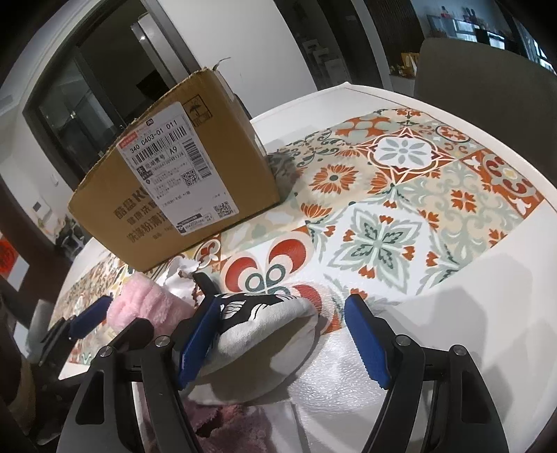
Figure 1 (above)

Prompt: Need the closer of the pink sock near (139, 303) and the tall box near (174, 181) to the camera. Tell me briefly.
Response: The pink sock is nearer.

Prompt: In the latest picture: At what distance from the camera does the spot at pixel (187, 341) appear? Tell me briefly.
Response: Maybe 75 mm.

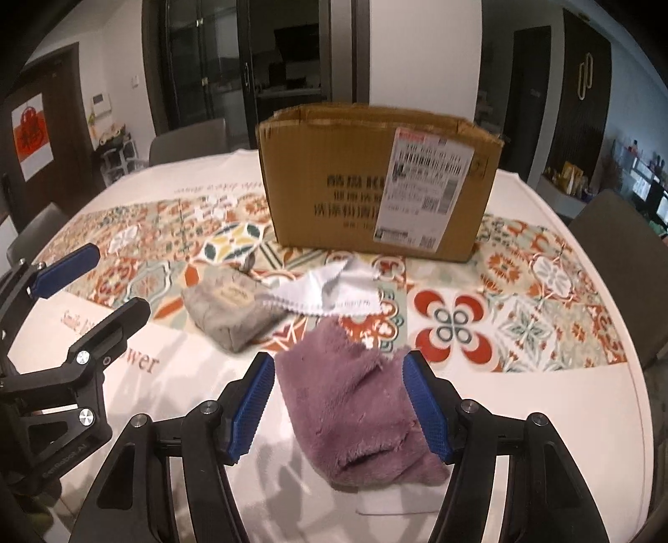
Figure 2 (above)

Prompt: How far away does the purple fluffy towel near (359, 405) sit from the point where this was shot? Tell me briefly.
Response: The purple fluffy towel near (359, 405) sits about 161 mm away.

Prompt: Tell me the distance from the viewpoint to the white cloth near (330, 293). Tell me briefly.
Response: Close to 249 mm.

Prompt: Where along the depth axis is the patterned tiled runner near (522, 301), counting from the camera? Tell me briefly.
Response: About 238 mm.

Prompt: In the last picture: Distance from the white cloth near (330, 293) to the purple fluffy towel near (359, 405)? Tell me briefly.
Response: Straight line: 117 mm.

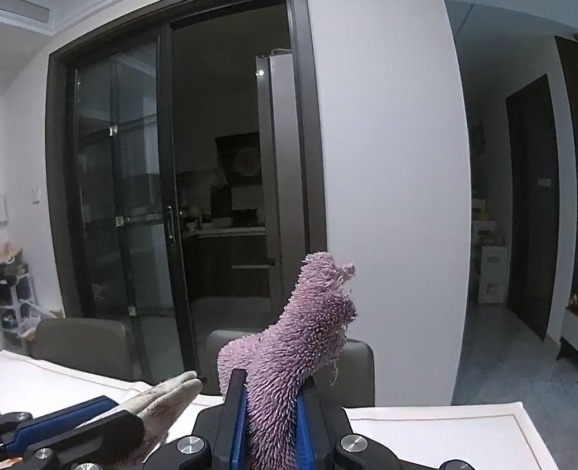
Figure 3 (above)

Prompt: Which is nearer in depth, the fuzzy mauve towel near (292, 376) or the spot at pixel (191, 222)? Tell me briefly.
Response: I'd say the fuzzy mauve towel near (292, 376).

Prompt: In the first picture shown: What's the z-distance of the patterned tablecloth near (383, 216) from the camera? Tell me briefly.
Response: Looks like 157 mm.

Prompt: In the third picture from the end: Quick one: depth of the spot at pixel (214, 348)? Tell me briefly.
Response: Estimated at 91 mm.

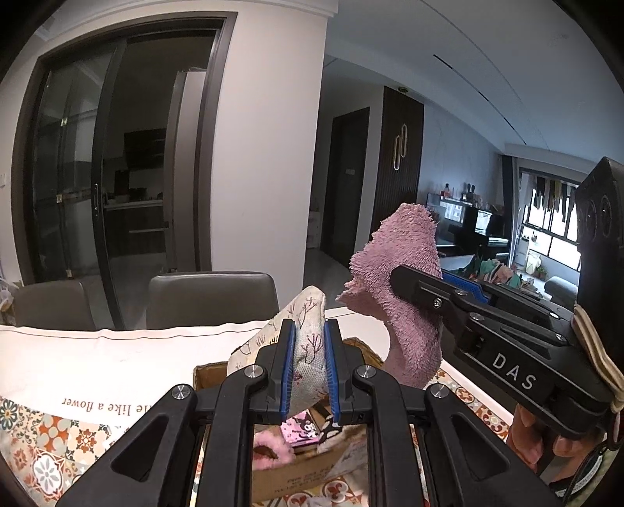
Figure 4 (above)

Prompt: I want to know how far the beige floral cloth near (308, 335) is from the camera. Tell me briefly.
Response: The depth is 112 mm.

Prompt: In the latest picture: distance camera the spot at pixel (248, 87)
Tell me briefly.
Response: That's 1008 mm.

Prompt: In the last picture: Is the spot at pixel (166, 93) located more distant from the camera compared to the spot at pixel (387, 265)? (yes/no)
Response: yes

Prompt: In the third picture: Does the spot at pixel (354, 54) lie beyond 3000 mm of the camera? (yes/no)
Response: no

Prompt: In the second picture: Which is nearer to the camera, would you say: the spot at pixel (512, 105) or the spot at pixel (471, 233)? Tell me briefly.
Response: The spot at pixel (471, 233) is nearer.

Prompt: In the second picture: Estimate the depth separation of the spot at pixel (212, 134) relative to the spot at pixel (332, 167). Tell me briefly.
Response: Approximately 427 mm.

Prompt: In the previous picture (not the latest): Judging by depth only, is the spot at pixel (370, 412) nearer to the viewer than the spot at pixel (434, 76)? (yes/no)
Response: yes

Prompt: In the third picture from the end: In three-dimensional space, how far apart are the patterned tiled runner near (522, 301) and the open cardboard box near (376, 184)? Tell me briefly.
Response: Approximately 207 mm.

